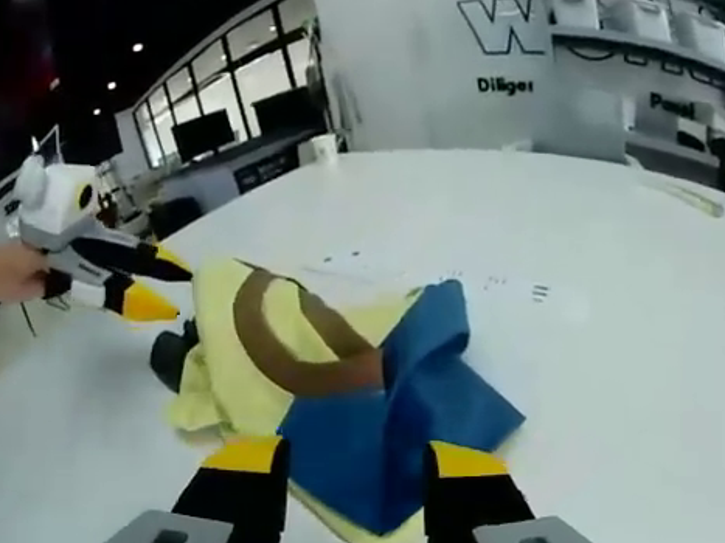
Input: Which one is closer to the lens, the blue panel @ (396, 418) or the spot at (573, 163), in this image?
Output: The blue panel @ (396, 418)
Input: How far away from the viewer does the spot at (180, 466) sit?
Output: 17.4 cm
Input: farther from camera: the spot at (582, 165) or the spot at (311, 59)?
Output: The spot at (311, 59)
